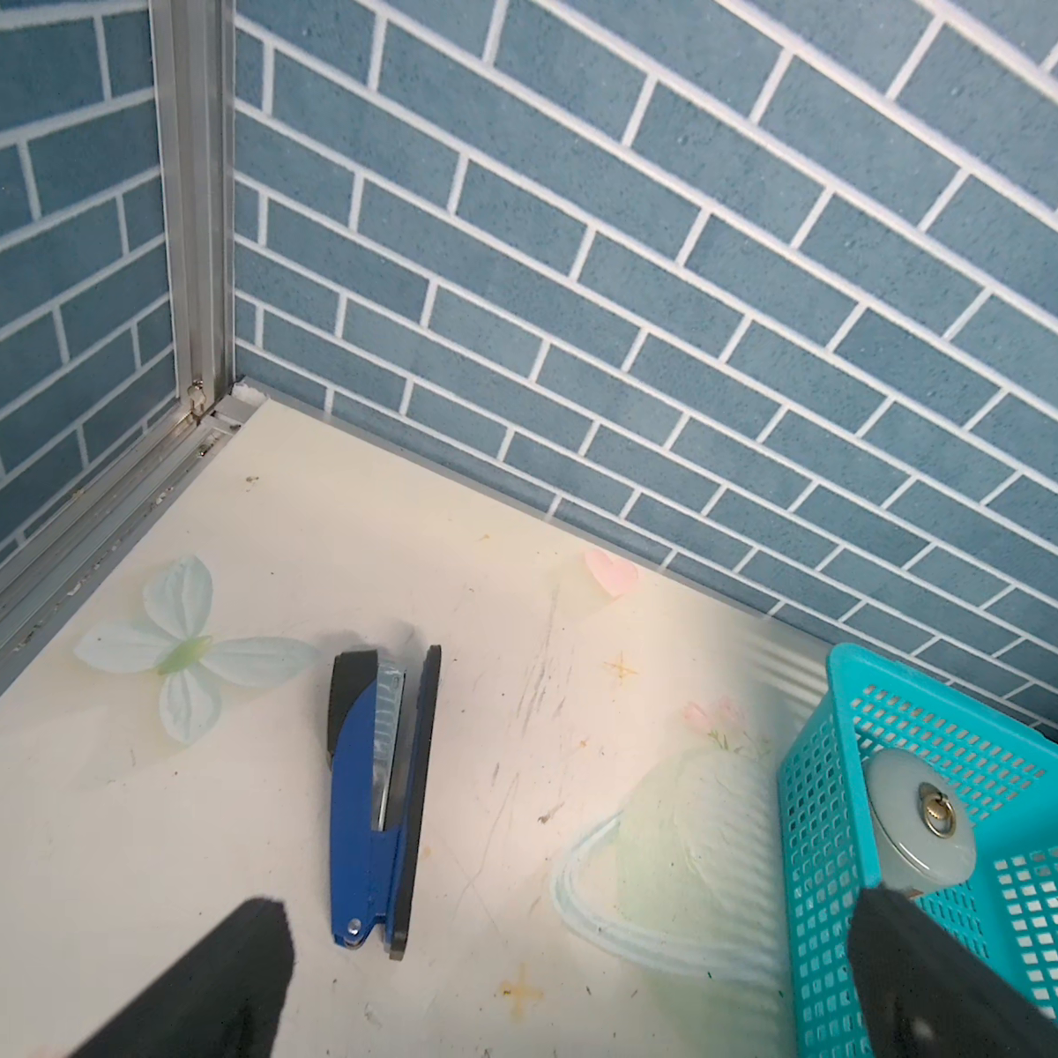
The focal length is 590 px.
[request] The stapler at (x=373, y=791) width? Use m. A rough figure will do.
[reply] 0.05 meters
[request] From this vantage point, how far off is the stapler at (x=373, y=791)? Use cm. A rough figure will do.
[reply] 31 centimeters
